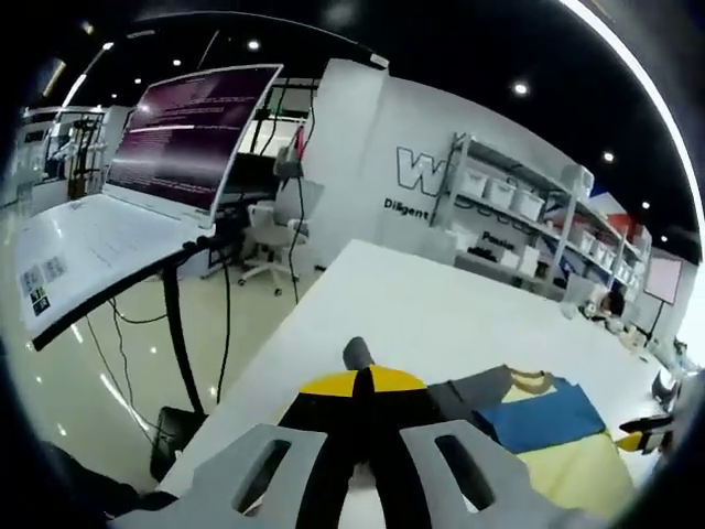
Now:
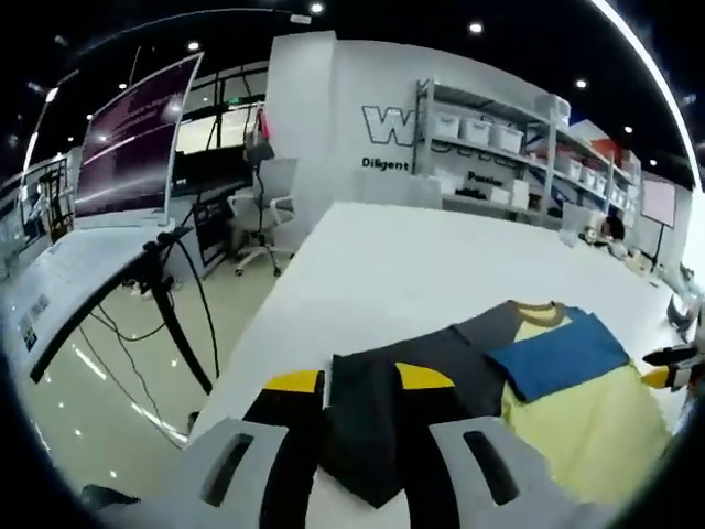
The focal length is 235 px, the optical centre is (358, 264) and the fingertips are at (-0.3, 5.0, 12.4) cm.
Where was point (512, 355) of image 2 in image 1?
[498, 414]
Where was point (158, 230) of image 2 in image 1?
[198, 232]
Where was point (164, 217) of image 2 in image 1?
[208, 221]
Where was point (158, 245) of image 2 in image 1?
[196, 246]
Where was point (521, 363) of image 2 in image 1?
[505, 421]
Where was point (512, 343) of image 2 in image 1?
[500, 403]
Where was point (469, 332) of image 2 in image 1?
[463, 389]
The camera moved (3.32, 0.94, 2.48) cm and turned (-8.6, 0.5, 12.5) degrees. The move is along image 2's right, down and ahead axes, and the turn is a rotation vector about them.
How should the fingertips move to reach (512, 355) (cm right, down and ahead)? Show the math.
In image 1: (498, 414)
Lens distortion: too large to triangulate
Depth by eye ≈ 22.0 cm
Right of the camera ≈ 18.5 cm
Down from the camera ≈ 10.9 cm
Offset = (right, down, depth) − fingertips = (18.5, 10.9, 22.0) − (-0.3, 5.0, 12.4) = (18.8, 5.9, 9.6) cm
Would the fingertips close on that exact spot? no
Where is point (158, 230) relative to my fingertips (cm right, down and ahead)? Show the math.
In image 1: (198, 232)
Lens distortion: too large to triangulate
Depth by eye ≈ 19.2 cm
Right of the camera ≈ -22.8 cm
Down from the camera ≈ -3.8 cm
Offset = (right, down, depth) − fingertips = (-22.8, -3.8, 19.2) − (-0.3, 5.0, 12.4) = (-22.5, -8.8, 6.8) cm
Would the fingertips close on that exact spot? no
